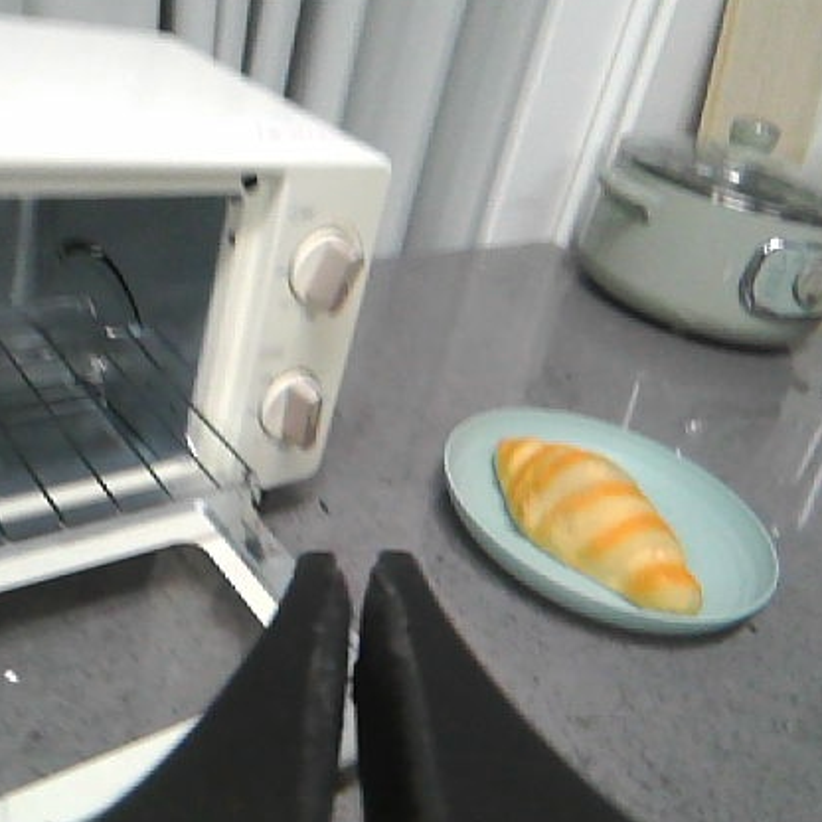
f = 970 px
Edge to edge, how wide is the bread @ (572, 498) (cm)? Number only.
6.2
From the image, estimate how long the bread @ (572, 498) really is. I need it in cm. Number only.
13.5
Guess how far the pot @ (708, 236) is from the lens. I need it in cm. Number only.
85.0
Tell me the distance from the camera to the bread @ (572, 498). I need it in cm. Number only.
55.2
